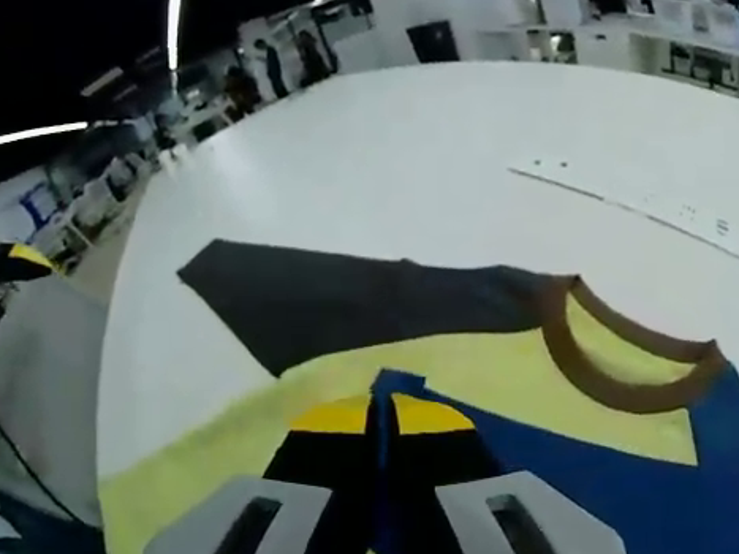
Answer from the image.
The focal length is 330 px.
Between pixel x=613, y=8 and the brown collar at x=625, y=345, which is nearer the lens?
The brown collar at x=625, y=345.
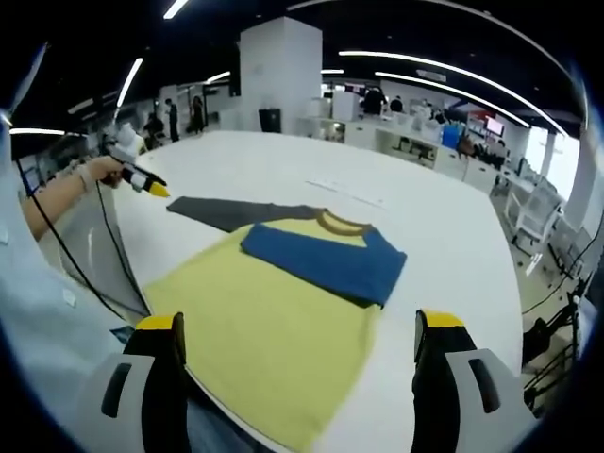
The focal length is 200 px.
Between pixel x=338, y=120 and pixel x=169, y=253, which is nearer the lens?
Pixel x=169, y=253.
